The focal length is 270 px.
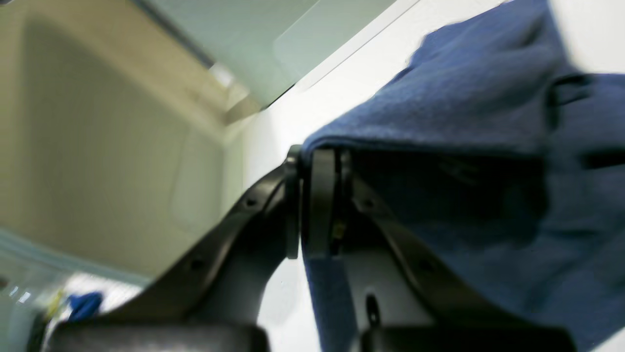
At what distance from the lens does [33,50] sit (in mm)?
352

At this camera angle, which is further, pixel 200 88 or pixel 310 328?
pixel 200 88

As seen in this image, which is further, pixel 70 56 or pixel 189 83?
pixel 189 83

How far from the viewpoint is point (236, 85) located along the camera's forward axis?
0.90 metres

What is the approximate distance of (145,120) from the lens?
1.528 ft

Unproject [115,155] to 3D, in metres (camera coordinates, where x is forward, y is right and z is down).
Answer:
(0.373, -0.284, -0.033)

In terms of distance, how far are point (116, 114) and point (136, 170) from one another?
0.352 ft

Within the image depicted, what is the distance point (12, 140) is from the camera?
273mm

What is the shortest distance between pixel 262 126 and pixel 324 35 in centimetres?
22.8

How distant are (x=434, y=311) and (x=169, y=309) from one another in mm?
52

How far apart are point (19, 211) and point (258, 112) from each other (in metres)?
0.47

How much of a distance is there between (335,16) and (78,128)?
460 millimetres

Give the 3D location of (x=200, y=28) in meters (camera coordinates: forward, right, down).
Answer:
(0.483, -0.212, -0.275)

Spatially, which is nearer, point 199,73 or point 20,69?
point 20,69

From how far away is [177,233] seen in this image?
392 mm

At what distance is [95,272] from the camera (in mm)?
283

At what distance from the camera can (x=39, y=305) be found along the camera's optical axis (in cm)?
70.5

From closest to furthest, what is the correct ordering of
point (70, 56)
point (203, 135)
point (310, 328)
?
point (310, 328) → point (70, 56) → point (203, 135)

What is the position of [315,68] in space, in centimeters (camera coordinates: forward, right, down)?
(56.7, -0.3, -23.6)

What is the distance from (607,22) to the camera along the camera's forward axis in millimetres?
228

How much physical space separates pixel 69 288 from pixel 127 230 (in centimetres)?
75.3

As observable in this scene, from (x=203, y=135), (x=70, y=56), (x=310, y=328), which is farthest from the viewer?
(x=203, y=135)

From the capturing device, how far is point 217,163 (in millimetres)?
587
